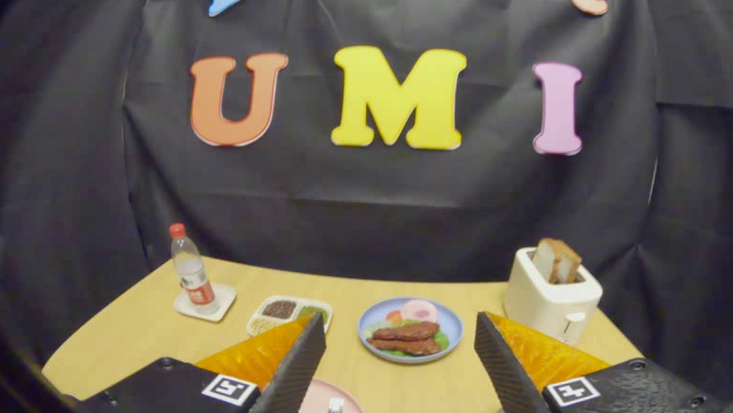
Relative to the camera, the white toaster near (551, 298) sits at a depth of 15.4 inches.
The direct distance between the white divided tray near (289, 312) and the spot at (343, 300) works out to 5.2 inches.
From where the picture was taken, the spot at (214, 201) is about 33.3 inches away.
The segment joining the white toaster near (551, 298) and the spot at (408, 169) has a length of 20.2 inches.
